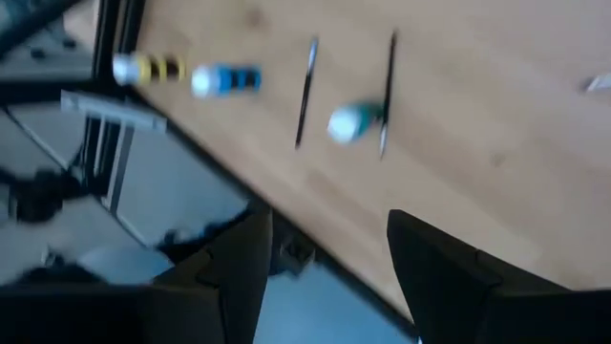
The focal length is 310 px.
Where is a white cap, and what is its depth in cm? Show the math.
Pixel: (345, 122)
Edges: (338, 142), (349, 108)
Apparent size = √((349 - 338)² + (142 - 108)²) = 36 px
True size ≈ 3.3 cm
Distance = focal length × true size / apparent size = 310 × 3.3 / 36 = 28.4 cm
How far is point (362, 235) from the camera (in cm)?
42.9
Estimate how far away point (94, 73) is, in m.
0.540
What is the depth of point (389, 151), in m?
0.377
